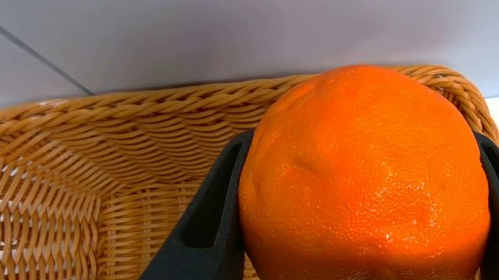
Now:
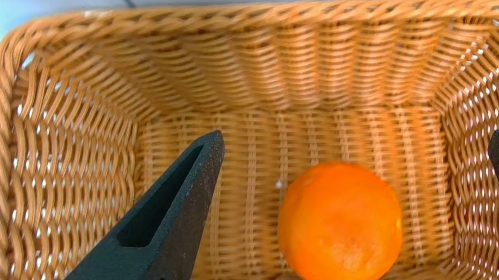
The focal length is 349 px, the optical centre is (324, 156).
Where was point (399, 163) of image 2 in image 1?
hidden
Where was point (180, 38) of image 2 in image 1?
[136, 121]
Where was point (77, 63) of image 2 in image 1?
[34, 149]
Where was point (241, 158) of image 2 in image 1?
hidden
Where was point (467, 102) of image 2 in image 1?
hidden
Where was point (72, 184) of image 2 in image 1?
[26, 269]
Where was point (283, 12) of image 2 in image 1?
[234, 92]
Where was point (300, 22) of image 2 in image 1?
[250, 100]
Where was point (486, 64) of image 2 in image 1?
hidden
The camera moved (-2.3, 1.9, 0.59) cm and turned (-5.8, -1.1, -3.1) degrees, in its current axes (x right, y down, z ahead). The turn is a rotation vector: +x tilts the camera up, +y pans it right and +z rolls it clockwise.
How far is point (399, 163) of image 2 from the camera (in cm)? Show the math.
Match in image 1: hidden, so can't triangulate
Depth by eye ≈ 25.6 cm
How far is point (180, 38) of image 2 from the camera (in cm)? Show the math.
Match in image 1: (136, 121)
Lens distortion: small
With the camera's turn undone = (136, 121) rotated by (5.8, 1.1, 3.1) degrees = (145, 75)
Shift in y = 75 - 38 = 37 px
Pixels from centre = 75 - 156 = -81 px
Depth = (focal length × move down - pixels from centre × move ahead) / shift = (349 × 1.9 - (-81) × 0.59) / 37 = (663.1 - (-47.79)) / 37 = 710.89 / 37 = 19.2 cm
